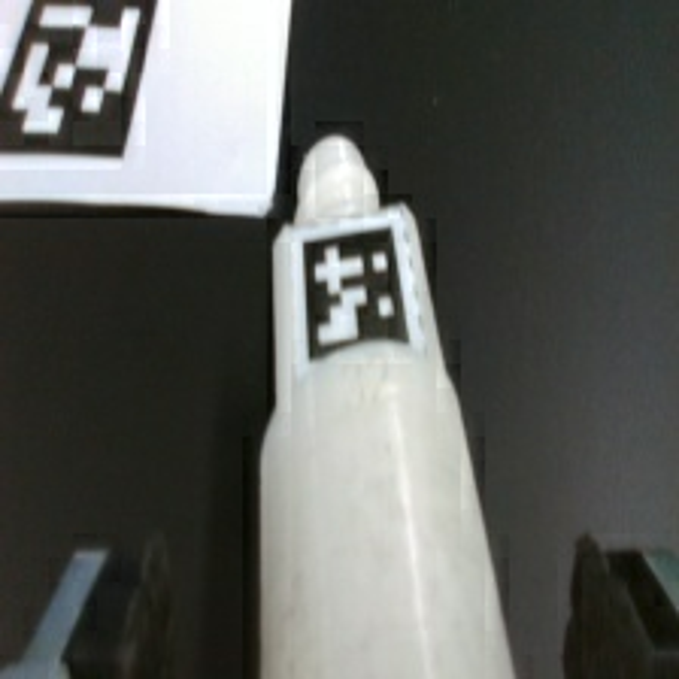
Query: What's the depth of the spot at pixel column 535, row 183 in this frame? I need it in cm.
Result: The camera is 15 cm from the spot at pixel column 535, row 183.
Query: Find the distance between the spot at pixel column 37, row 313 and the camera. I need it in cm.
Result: 14 cm or so.
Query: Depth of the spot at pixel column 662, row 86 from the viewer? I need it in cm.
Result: Its depth is about 16 cm.
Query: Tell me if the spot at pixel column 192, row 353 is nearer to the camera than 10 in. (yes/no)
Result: yes
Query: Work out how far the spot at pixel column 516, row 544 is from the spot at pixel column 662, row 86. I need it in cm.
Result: Roughly 11 cm in a straight line.
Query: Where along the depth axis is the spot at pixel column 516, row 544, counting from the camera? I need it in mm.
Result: About 117 mm.
